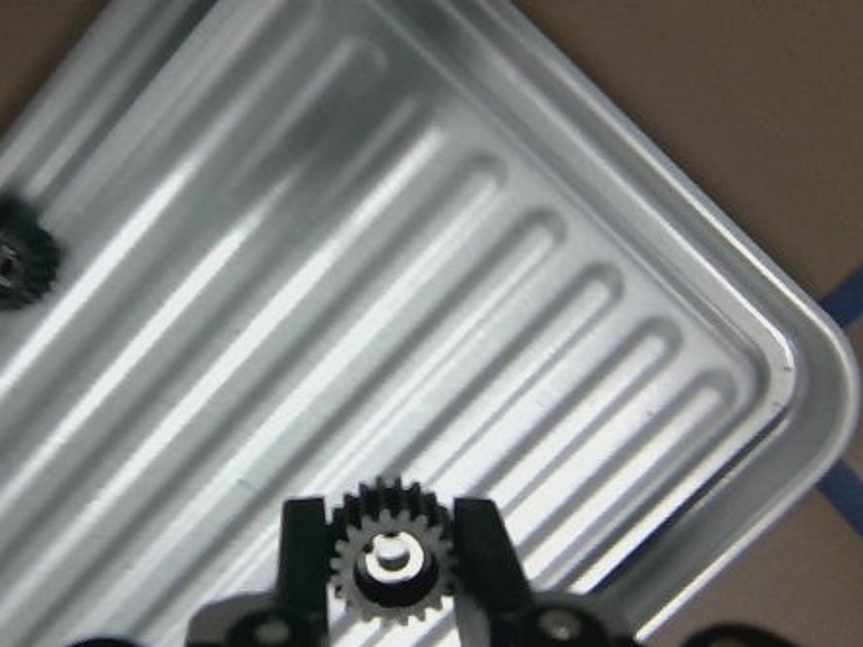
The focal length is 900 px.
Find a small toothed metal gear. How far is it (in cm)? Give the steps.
Pixel: (393, 560)
Edges: (392, 481), (392, 620)
Size in the image = 620 − 481 = 139 px
Physical size ≈ 2.1 cm
Distance from the camera = focal length × physical size / size in the image = 900 × 2.1 / 139 = 13.6 cm
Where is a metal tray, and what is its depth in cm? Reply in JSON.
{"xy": [372, 243], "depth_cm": 22.7}
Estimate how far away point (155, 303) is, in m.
0.232
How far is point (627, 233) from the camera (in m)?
0.224
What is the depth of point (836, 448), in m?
0.223
